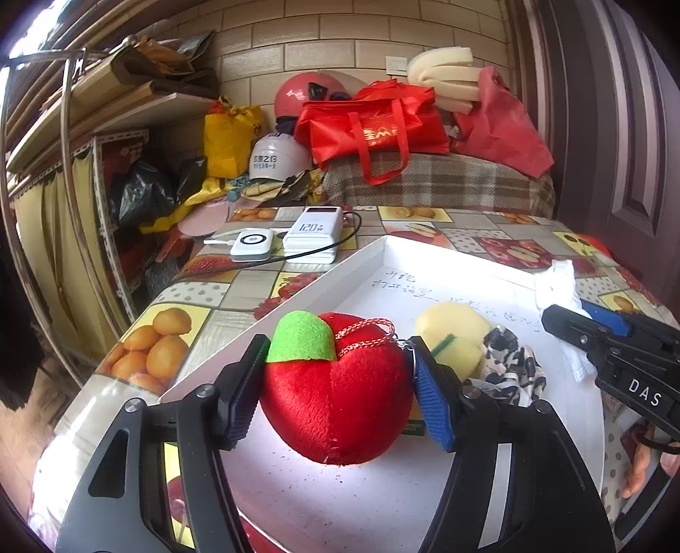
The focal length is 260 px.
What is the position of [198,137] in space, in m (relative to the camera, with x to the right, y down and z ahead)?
(-0.561, -0.571, 0.845)

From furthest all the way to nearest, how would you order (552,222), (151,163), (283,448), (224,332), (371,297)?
(151,163) > (552,222) > (371,297) > (224,332) > (283,448)

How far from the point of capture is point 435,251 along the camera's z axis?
0.960ft

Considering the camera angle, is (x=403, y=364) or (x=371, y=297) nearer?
(x=403, y=364)

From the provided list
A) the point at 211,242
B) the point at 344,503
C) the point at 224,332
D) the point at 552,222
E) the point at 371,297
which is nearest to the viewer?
the point at 344,503

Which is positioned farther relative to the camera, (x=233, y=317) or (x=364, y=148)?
(x=364, y=148)

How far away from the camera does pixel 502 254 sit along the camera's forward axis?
36.7 cm

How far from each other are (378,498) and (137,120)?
3.317 feet

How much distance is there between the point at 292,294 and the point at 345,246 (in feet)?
0.464

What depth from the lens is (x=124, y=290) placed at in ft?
2.363

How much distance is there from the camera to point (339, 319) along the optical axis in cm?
11.2

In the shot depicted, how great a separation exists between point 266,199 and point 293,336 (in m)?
0.699

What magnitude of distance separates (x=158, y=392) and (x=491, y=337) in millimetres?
254

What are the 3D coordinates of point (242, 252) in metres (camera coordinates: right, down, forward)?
(-0.132, -0.035, 0.350)

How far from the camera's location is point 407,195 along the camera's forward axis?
677 millimetres

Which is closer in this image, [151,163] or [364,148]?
[364,148]

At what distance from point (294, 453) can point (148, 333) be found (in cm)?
19.2

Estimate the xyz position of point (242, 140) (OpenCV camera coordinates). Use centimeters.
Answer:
(-29.8, -43.6, 70.7)

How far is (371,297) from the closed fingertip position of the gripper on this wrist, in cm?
15.1

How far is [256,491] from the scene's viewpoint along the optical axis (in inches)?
4.20

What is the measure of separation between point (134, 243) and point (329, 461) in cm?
106.9

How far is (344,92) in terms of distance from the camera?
67.9 centimetres

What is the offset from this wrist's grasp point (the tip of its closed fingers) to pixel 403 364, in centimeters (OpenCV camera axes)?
(2.7, 0.0, -3.3)

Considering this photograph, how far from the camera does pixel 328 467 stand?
124 mm

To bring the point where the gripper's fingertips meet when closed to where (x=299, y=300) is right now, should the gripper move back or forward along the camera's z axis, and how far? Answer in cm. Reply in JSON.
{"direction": "forward", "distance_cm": 8.6}

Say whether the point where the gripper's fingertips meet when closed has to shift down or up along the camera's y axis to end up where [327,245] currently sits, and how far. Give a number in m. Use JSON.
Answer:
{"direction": "up", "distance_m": 0.077}

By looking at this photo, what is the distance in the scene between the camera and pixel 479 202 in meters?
0.652
